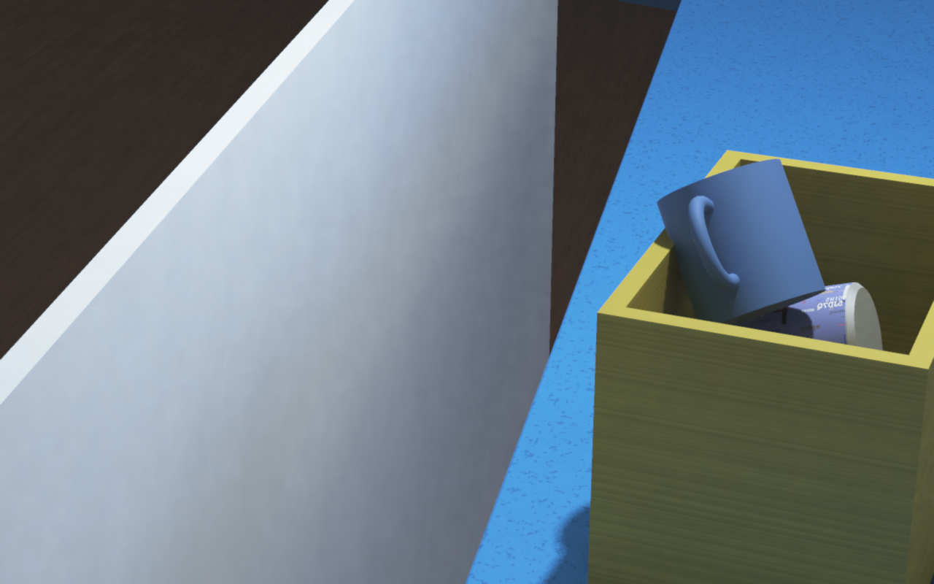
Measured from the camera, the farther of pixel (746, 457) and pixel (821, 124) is pixel (821, 124).
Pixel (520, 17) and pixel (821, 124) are 47 cm apart.
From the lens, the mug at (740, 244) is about 130 cm away.
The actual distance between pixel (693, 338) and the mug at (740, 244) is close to 11 cm.
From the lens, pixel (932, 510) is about 131 cm away.
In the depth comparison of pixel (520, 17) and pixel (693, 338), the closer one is pixel (693, 338).
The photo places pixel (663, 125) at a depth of 218 cm.
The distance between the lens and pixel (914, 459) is 120 cm.
